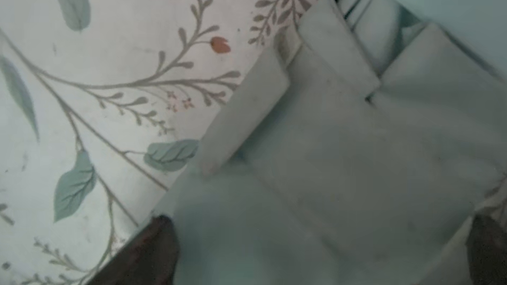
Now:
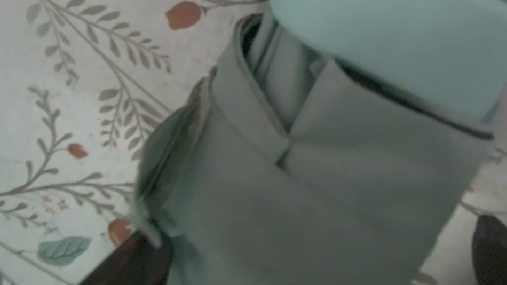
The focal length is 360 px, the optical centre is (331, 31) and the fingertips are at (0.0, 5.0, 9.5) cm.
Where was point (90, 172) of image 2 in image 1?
[228, 69]
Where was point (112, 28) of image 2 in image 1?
out of view
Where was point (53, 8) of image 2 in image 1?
out of view
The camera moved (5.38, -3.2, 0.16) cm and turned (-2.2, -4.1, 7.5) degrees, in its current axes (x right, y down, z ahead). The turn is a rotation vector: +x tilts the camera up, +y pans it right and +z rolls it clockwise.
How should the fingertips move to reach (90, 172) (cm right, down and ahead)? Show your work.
In image 1: (228, 69)
Lens distortion: small
Corrected for the turn = (228, 69) rotated by (2.2, 4.1, -7.5) degrees = (260, 66)
Shift in x = 260 - 90 = 170 px
Pixels from centre = 260 - 331 = -71 px
Depth = (focal length · move right - pixels from centre · move ahead) / shift = (360 · 5.38 - (-71) · 0.16) / 170 = (1936.8 - (-11.36)) / 170 = 1948.16 / 170 = 11.5 cm
Right of the camera ≈ -7.7 cm
Down from the camera ≈ 4.2 cm
Offset = (right, down, depth) - fingertips = (-7.7, 4.2, 11.5) - (0.0, 5.0, 9.5) = (-7.7, -0.8, 2.0) cm
Between the fingers? no
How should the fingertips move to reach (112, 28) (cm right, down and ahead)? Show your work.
In image 1: out of view, so can't triangulate
Depth by eye ≈ 10.2 cm
Right of the camera = (x - centre x) · depth / focal length = (112 - 331) · 10.2 / 360 = -6.2 cm
Down from the camera = (y - centre y) · depth / focal length = (28 - 31) · 10.2 / 360 = -0.1 cm
Offset = (right, down, depth) - fingertips = (-6.2, -0.1, 10.2) - (0.0, 5.0, 9.5) = (-6.2, -5.1, 0.7) cm
Between the fingers? no
